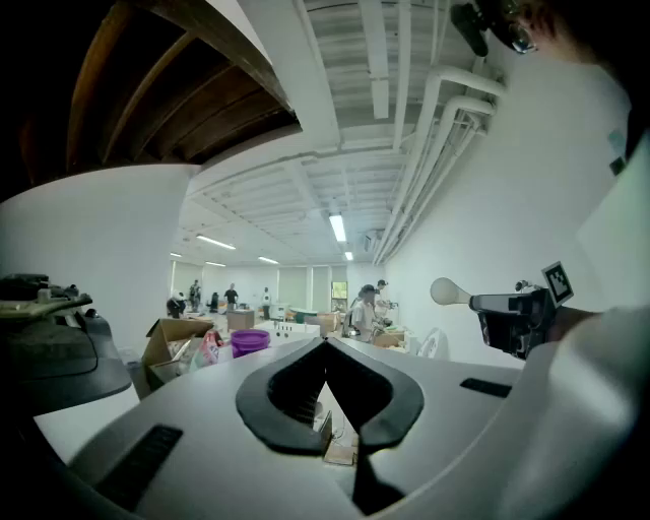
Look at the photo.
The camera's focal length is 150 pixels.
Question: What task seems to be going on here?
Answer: Holding up a gripper in a workshop

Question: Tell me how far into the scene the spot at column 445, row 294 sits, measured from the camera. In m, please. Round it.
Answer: 0.2

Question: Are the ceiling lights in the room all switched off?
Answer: No, they're on.

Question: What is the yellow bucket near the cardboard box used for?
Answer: The bucket near the cardboard box is purple, not yellow, and its use isn't clear.

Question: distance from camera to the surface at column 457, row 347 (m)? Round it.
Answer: 1.2

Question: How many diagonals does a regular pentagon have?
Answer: A regular pentagon has five diagonals.

